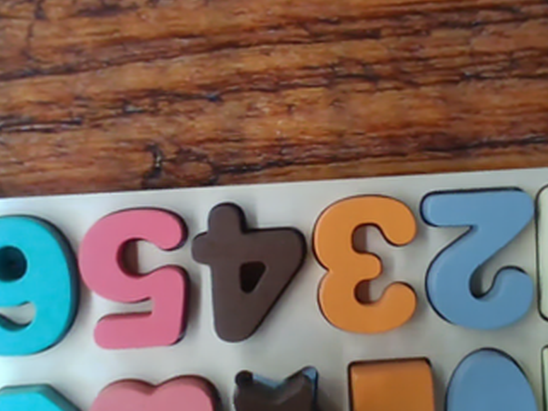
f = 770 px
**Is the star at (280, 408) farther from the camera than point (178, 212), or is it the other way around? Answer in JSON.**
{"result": "point (178, 212)"}

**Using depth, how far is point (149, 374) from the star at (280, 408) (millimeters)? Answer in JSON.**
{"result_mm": 57}

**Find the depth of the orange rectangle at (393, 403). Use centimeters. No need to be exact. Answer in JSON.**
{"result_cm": 24}

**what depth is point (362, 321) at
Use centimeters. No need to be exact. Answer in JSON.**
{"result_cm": 24}

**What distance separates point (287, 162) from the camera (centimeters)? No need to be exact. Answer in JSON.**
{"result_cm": 26}

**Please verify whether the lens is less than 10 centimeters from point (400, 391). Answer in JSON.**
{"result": false}

